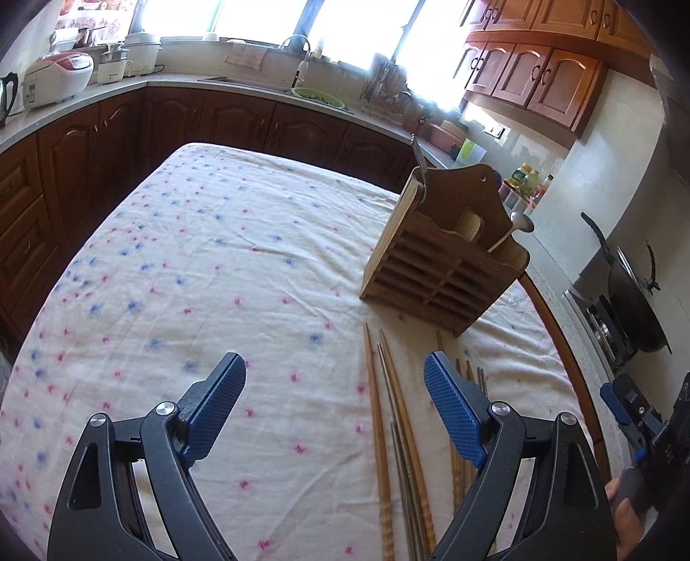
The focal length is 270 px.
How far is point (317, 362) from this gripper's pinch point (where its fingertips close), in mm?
92

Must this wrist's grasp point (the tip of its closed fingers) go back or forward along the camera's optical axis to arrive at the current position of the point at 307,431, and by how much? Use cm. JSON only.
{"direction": "forward", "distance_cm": 4.0}

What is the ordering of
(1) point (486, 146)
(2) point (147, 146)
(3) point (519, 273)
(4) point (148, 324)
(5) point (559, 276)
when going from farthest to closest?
(1) point (486, 146)
(2) point (147, 146)
(5) point (559, 276)
(3) point (519, 273)
(4) point (148, 324)

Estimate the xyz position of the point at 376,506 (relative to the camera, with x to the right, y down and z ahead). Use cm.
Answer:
(3.2, 16.0, 14.0)

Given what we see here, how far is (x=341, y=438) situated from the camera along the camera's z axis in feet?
0.573

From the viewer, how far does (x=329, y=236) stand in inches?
13.87

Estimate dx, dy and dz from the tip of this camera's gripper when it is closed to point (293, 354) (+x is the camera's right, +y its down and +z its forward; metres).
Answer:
(-0.031, 0.023, 0.083)

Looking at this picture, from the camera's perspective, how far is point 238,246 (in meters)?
0.278

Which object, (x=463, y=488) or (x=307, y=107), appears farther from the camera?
(x=307, y=107)

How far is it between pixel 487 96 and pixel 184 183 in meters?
1.548

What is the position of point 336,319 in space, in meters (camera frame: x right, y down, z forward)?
(0.004, 0.034, 0.256)

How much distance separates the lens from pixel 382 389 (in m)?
0.217

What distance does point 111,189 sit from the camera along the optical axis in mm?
869

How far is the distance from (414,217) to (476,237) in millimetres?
63

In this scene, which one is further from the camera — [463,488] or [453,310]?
[453,310]

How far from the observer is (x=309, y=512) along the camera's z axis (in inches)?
4.97

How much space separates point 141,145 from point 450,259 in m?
1.507

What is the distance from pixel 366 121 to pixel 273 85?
27.79 inches

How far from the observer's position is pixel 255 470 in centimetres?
13.7

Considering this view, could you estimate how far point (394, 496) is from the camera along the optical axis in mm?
149

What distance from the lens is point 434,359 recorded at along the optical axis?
10.5cm

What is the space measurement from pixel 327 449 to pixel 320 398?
42 mm

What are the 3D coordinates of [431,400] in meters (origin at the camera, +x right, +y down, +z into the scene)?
(0.094, 0.111, 0.224)

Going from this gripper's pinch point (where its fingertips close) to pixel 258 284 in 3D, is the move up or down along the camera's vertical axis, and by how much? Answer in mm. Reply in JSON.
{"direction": "up", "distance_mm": 34}

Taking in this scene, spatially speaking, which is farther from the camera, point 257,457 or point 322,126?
point 322,126

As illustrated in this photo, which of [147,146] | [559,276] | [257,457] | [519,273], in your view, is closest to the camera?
[257,457]
